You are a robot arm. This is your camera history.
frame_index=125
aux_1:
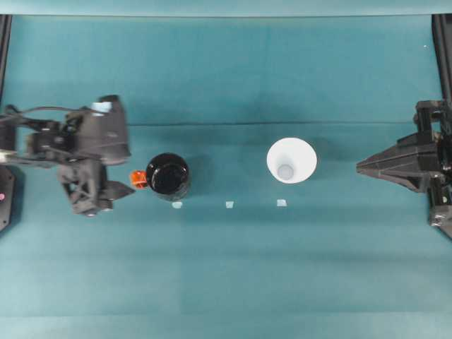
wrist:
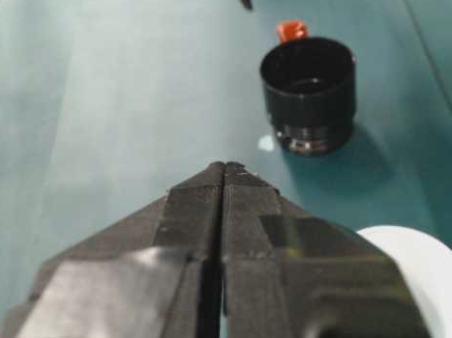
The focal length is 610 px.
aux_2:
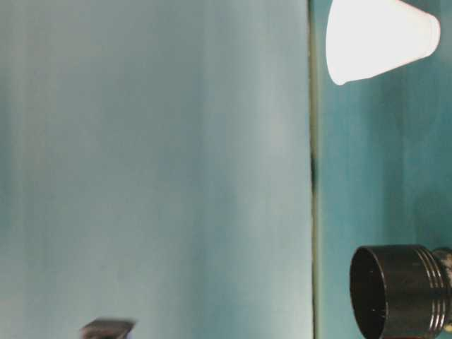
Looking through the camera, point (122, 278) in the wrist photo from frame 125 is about 62 mm away.
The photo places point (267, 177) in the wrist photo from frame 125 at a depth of 461 mm.
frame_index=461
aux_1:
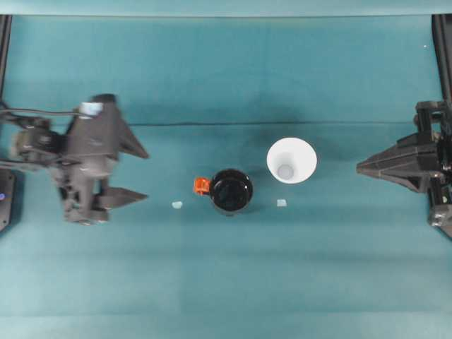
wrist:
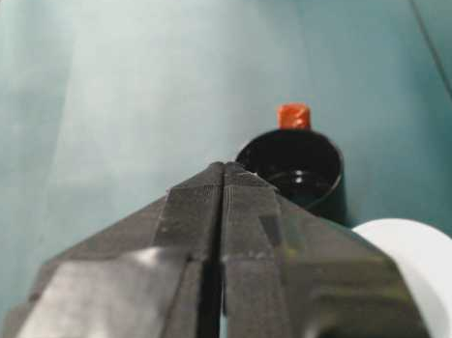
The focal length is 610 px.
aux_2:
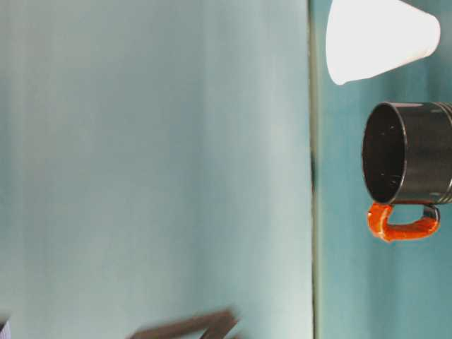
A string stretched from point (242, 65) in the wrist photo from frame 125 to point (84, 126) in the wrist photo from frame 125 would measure 154 mm.
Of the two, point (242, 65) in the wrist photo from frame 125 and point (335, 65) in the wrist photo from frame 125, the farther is point (242, 65) in the wrist photo from frame 125.
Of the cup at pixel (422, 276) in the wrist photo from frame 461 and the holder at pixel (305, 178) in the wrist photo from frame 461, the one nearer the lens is the cup.
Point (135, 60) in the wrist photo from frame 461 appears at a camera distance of 600 mm.
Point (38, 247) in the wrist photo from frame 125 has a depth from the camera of 453 mm.
